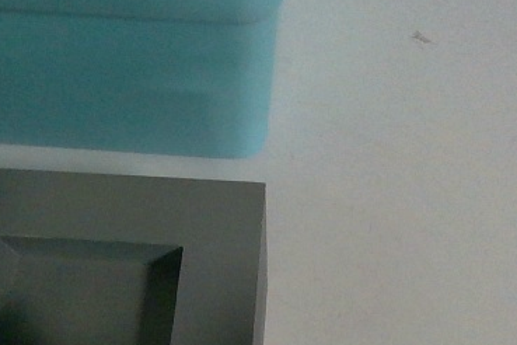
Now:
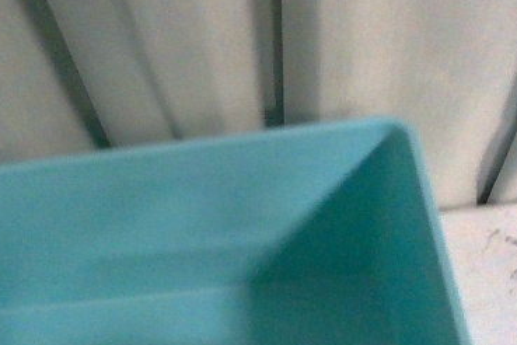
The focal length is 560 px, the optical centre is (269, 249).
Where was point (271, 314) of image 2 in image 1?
out of view
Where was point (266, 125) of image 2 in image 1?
out of view
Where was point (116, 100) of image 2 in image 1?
out of view
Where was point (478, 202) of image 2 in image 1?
out of view
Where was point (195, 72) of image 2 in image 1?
out of view
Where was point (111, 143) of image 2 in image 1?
out of view
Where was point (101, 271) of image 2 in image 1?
out of view
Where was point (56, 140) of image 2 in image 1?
out of view
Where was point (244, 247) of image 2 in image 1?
out of view
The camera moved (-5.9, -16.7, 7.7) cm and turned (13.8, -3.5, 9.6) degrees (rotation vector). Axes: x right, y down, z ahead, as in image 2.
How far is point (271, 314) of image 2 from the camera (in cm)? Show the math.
Same point in image 1: out of view, so can't triangulate
Estimated depth ≈ 29.6 cm
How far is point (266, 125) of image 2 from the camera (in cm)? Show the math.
Same point in image 1: out of view, so can't triangulate
Estimated depth ≈ 26.1 cm
